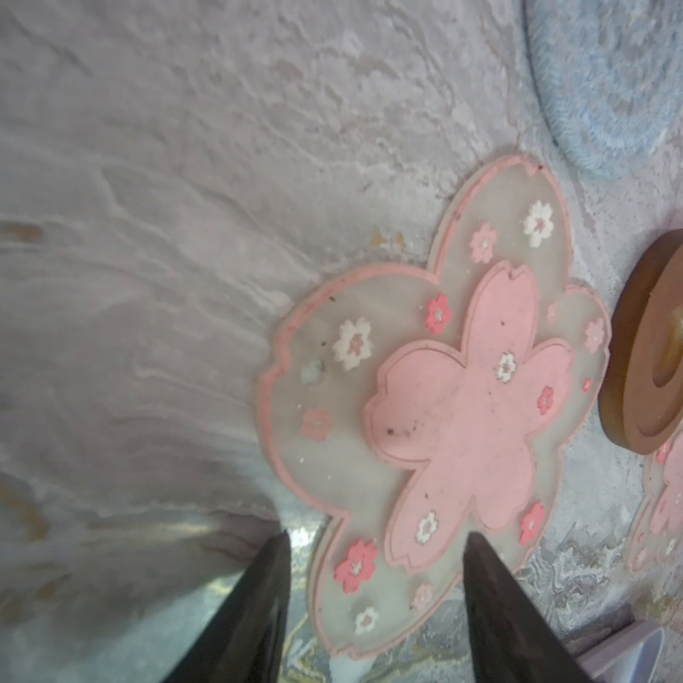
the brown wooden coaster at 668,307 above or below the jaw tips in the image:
above
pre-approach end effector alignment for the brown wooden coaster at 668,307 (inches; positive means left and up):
(-5.5, 0.7)
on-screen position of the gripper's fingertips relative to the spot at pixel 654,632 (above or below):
above
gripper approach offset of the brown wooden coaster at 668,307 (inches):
4.1
